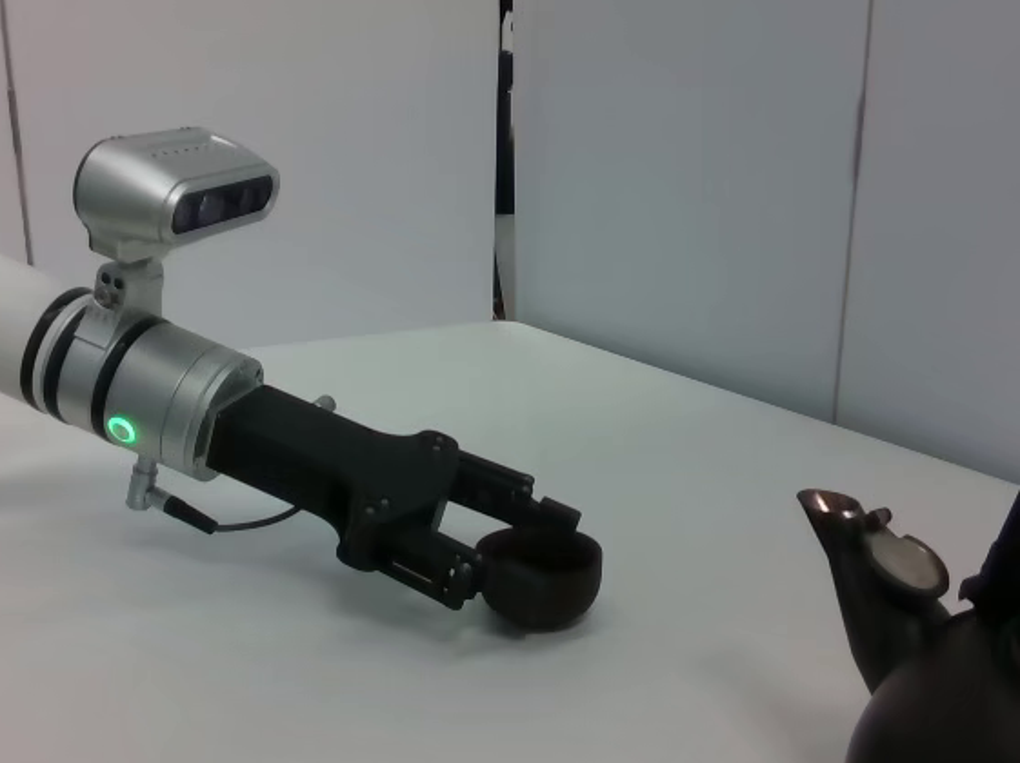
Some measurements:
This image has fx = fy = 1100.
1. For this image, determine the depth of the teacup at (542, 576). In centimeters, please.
42.4 centimeters
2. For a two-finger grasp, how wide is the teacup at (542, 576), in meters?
0.048 meters
